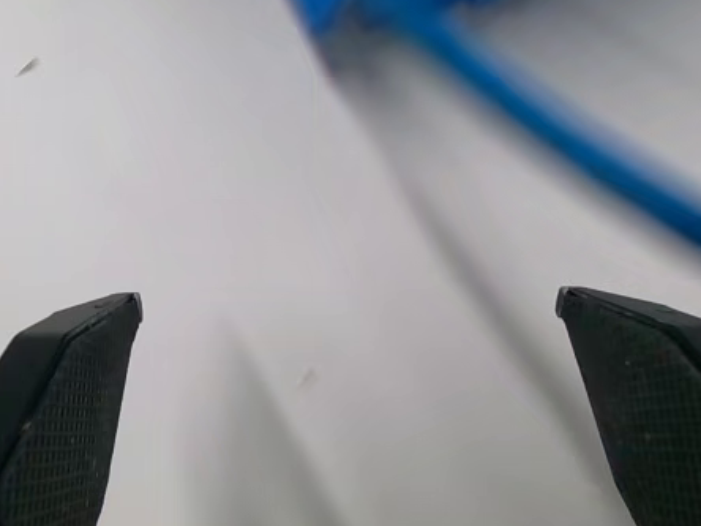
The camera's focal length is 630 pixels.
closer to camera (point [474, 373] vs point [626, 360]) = point [626, 360]
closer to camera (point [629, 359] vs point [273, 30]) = point [629, 359]
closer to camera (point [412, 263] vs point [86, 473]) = point [86, 473]
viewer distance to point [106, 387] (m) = 0.08
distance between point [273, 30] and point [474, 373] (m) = 0.12
